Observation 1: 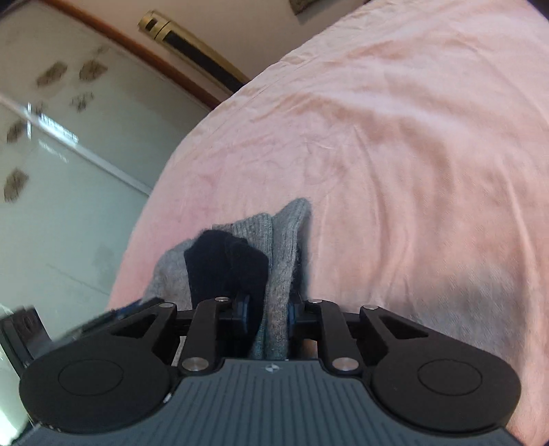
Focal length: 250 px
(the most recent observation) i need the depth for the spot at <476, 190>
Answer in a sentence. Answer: Along the camera's viewing axis, the spot at <476, 190> is 97 mm out.
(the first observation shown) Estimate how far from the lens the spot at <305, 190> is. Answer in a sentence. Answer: Measured from the camera, the spot at <305, 190> is 205 mm away.
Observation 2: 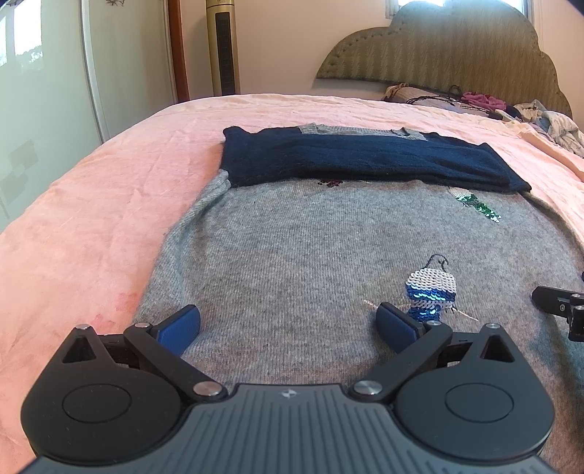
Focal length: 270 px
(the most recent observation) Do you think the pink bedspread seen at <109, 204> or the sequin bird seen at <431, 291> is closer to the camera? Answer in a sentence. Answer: Of the pink bedspread seen at <109, 204> and the sequin bird seen at <431, 291>, the lower depth value goes to the sequin bird.
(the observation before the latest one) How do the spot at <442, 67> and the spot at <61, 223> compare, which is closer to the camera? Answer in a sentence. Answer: Depth-wise, of the spot at <442, 67> and the spot at <61, 223>, the nearer is the spot at <442, 67>.
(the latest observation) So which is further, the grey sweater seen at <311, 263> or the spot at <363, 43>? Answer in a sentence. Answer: Between the grey sweater seen at <311, 263> and the spot at <363, 43>, the more distant from the lens is the spot at <363, 43>.
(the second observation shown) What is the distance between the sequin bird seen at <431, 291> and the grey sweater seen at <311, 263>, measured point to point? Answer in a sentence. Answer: Going straight from the sequin bird seen at <431, 291> to the grey sweater seen at <311, 263> covers 76 mm.
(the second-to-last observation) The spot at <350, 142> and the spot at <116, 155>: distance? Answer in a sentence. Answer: The distance from the spot at <350, 142> to the spot at <116, 155> is 1063 mm.
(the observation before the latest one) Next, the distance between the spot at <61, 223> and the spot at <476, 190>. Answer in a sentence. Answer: The spot at <476, 190> lies at a distance from the spot at <61, 223> of about 1033 mm.
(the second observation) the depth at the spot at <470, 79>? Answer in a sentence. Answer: The distance between the lens and the spot at <470, 79> is 1081 mm.
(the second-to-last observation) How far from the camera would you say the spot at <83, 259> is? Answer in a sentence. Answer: The image puts the spot at <83, 259> at a depth of 729 mm.
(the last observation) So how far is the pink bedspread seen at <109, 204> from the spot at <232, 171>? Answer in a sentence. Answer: The Euclidean distance from the pink bedspread seen at <109, 204> to the spot at <232, 171> measures 137 mm.
